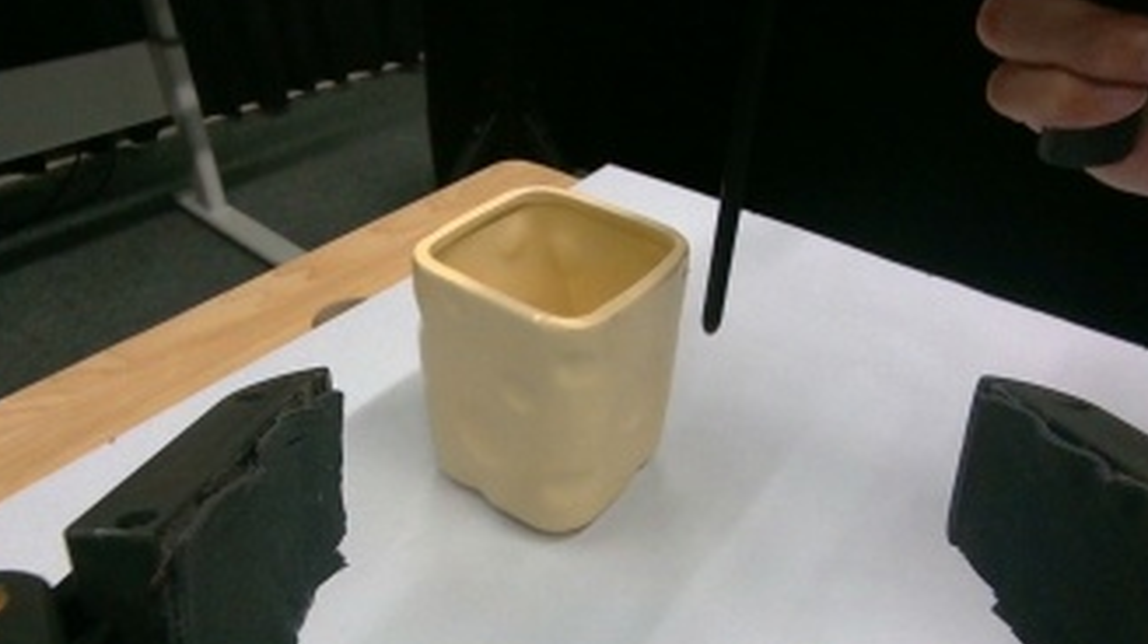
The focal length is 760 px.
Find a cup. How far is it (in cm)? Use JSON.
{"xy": [547, 365], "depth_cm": 25.4}
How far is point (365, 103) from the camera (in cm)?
232.4
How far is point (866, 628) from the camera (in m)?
0.29
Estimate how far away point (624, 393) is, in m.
0.28
